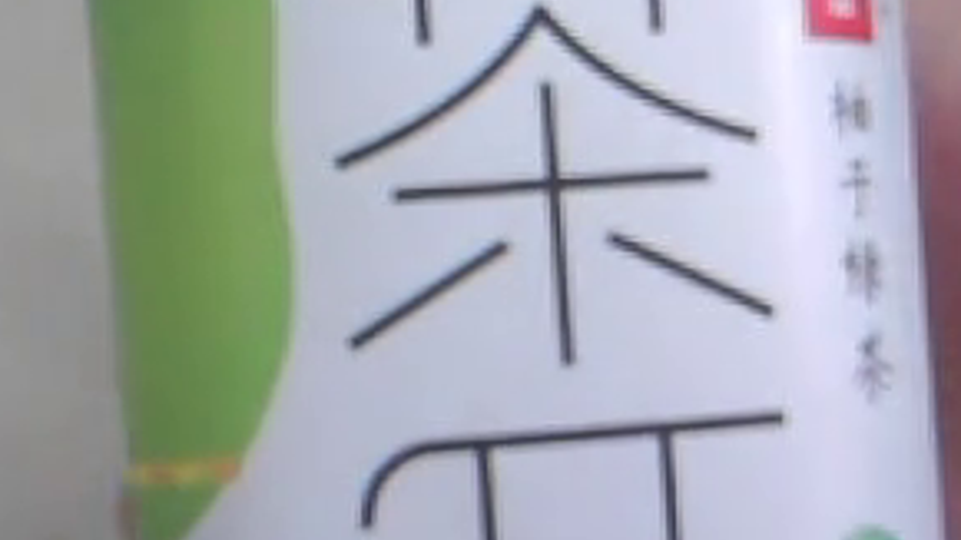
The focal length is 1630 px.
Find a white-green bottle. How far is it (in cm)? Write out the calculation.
Location: (498, 24)
Edge pixels: (123, 368), (923, 316)
Size in the image = √((923 - 123)² + (368 - 316)²) = 802 px
Actual size ≈ 5.5 cm
Depth = focal length × actual size / size in the image = 1630 × 5.5 / 802 = 11.2 cm
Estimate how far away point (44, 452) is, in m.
0.311
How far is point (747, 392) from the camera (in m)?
0.106
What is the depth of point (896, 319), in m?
0.113
